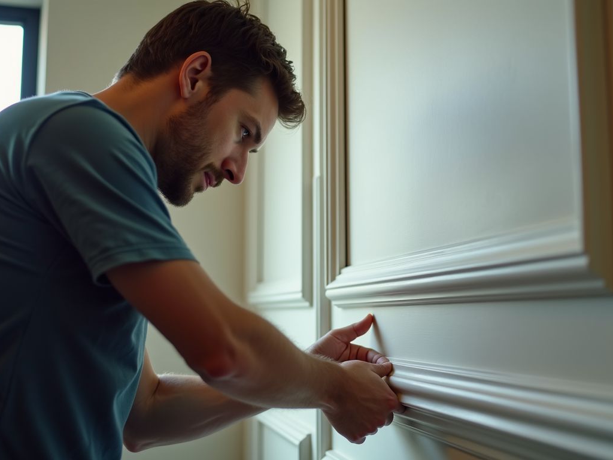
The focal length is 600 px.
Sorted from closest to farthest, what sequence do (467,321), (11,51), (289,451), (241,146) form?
(467,321) < (241,146) < (289,451) < (11,51)

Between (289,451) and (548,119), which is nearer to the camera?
(548,119)

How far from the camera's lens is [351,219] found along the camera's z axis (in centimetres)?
107

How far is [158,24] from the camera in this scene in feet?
3.42

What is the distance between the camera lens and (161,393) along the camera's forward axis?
3.47 ft

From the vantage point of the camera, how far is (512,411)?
1.95 feet

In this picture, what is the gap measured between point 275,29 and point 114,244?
120 cm

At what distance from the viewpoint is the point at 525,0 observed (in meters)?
0.63

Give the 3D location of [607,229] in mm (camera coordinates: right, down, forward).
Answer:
(268, 0, 520)

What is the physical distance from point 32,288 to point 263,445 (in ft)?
3.49

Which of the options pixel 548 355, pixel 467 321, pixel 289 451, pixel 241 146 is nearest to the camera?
pixel 548 355

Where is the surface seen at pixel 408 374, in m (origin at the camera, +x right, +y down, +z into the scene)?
(0.14, 0.20, 0.81)

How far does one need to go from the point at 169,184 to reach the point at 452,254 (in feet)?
1.75

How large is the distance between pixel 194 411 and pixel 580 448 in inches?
27.2

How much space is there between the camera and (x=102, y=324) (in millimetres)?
747

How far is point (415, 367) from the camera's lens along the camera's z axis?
80cm

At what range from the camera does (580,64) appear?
535 millimetres

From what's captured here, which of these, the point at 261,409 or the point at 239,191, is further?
the point at 239,191

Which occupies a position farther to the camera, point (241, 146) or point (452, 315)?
point (241, 146)

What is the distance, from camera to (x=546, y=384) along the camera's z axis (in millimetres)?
579

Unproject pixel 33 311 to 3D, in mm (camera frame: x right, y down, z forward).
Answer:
(-308, 93, 686)

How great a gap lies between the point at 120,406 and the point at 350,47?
74 centimetres

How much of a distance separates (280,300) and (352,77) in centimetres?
58
